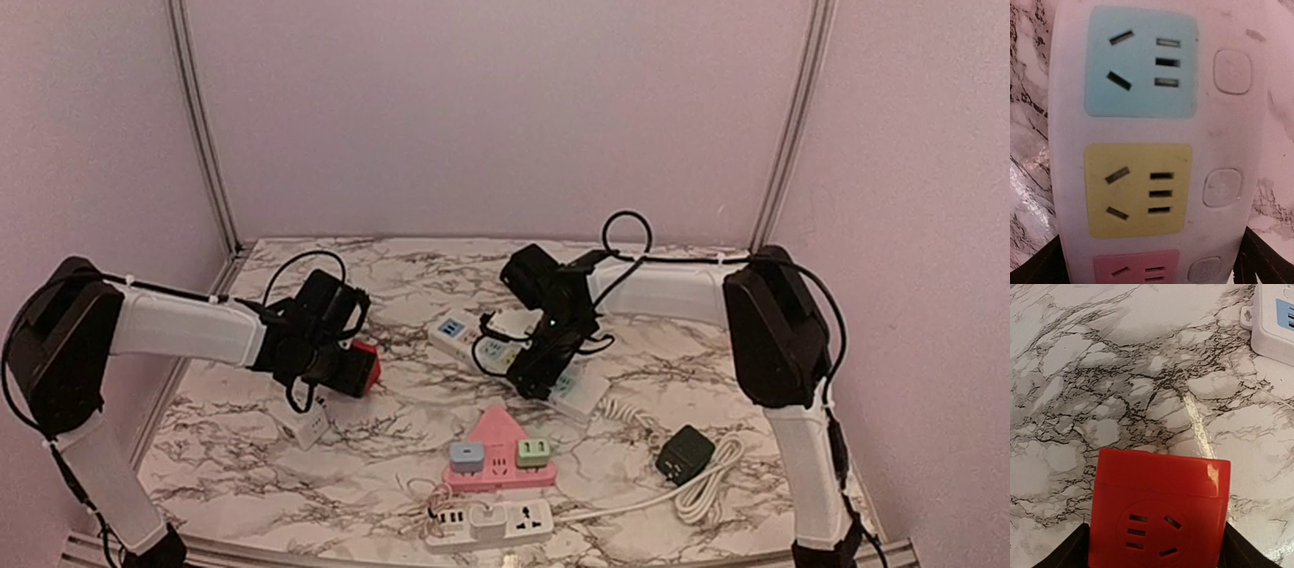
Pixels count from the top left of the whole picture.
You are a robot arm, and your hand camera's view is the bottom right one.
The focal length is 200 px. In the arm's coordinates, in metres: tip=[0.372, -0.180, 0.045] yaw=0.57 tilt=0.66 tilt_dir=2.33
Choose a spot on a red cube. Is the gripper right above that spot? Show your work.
Red cube: at (1160, 515)
Going straight down, the gripper lands at: (1154, 533)
Error right in the picture: about 0.006 m
Error up in the picture: about 0.015 m
Picture right, in the arm's axes = (cos(yaw), sin(yaw)) = (cos(0.57), sin(0.57)) = (0.842, 0.540)
Picture up, in the arm's axes = (-sin(yaw), cos(yaw)) = (-0.540, 0.842)
Move = error right * picture right + error up * picture up = 0.006 * (0.842, 0.540) + 0.015 * (-0.540, 0.842) = (-0.003, 0.016) m
New position = tip + move = (0.372, -0.180) + (-0.003, 0.016) = (0.369, -0.164) m
Length of the move = sqrt((-0.003)^2 + 0.016^2) = 0.016 m
Lined up (within 0.02 m)? 0.016 < 0.02, so yes
